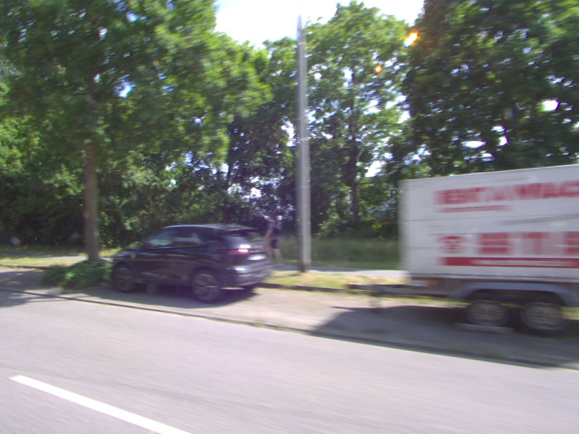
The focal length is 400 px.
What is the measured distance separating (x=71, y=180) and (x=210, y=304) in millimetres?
14736

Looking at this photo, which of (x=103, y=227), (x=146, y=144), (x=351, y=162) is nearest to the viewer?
(x=146, y=144)

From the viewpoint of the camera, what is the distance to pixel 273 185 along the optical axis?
31.2m

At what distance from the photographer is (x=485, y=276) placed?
6300 millimetres

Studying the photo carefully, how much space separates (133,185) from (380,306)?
19689 millimetres

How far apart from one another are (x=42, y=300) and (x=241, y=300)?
4.82m

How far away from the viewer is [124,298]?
900 centimetres

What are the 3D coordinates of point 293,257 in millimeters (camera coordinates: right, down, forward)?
(141, 1571, 16165)

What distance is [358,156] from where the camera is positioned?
93.5ft

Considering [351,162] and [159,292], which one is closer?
[159,292]

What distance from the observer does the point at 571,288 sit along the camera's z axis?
229 inches

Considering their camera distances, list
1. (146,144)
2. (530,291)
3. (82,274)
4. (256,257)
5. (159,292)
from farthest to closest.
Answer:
(146,144), (82,274), (159,292), (256,257), (530,291)

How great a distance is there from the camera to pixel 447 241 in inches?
257

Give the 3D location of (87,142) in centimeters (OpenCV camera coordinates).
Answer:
(-569, -203, 1080)

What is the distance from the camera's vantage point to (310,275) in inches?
436

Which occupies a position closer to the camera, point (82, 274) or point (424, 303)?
point (424, 303)

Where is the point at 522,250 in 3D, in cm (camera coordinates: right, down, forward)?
(336, 48, 607)

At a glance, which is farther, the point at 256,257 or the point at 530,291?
the point at 256,257

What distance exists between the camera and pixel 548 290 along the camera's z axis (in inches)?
226

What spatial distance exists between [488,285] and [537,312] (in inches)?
26.0

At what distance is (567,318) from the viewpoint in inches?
222

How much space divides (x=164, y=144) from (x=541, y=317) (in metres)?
12.2

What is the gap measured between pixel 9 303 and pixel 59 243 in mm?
23586
